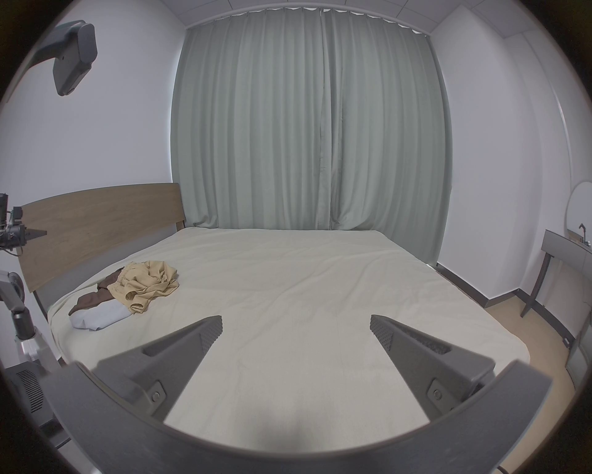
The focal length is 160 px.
From the camera, how far is the spot at pixel x=410, y=164?
1.20m
Where along the depth axis is the spot at pixel x=162, y=195, counting from the camera?
1.16m
What distance separates the spot at pixel x=265, y=135 from the camera?
1.23m
